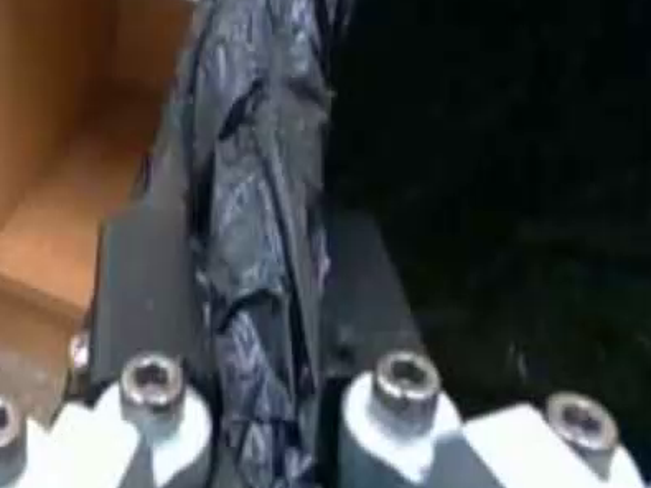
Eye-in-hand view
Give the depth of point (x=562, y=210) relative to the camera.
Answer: The depth is 221 mm.
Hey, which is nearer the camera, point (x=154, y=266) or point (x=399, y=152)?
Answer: Point (x=154, y=266), by the look of it.
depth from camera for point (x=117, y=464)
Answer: Estimated at 83 mm.
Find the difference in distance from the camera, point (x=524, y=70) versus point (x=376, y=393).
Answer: 103 mm.
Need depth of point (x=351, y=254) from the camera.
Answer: 121 mm, roughly.
